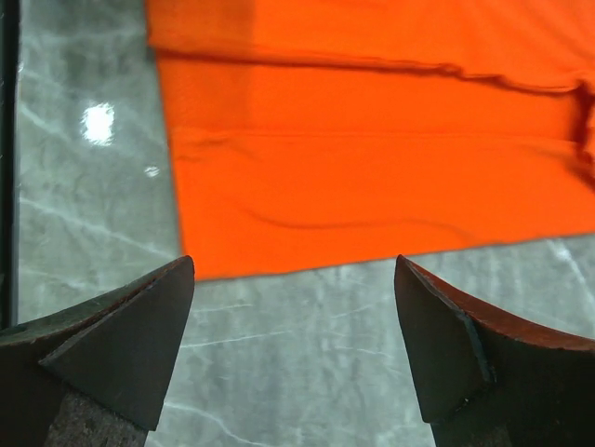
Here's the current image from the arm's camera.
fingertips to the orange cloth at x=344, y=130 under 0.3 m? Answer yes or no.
yes
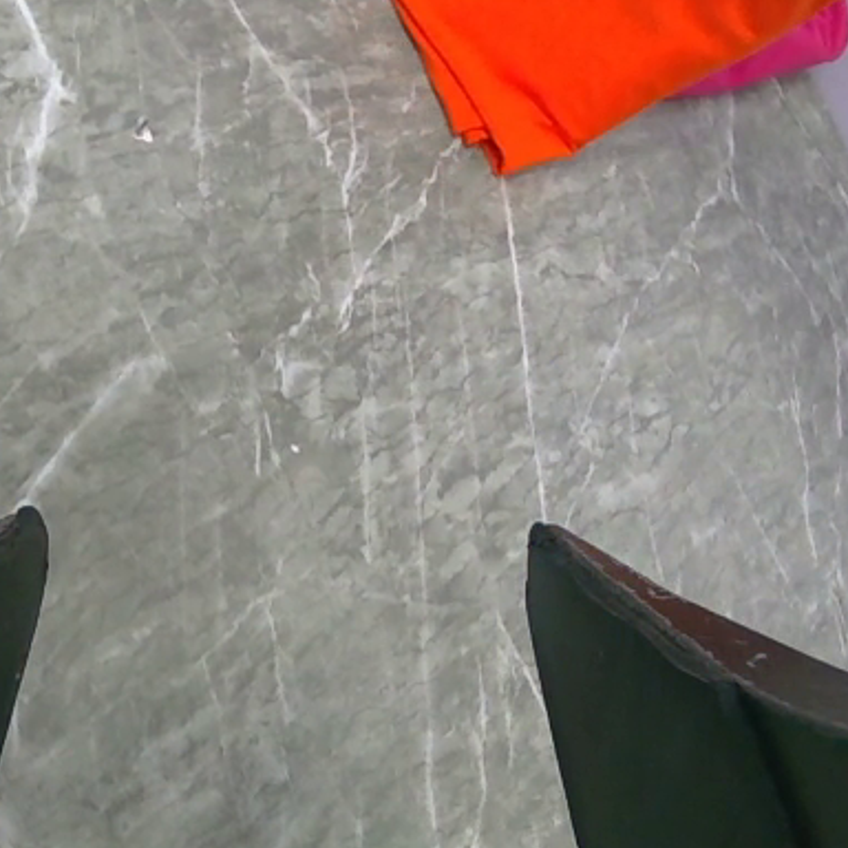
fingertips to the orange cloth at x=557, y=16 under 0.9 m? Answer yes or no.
yes
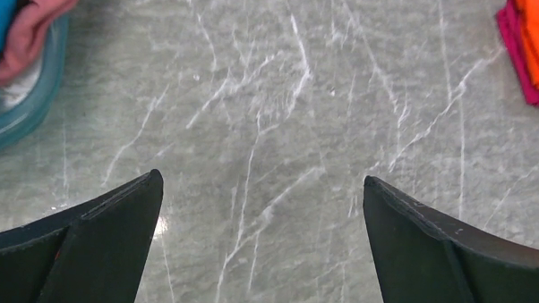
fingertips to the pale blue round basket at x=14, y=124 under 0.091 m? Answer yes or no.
no
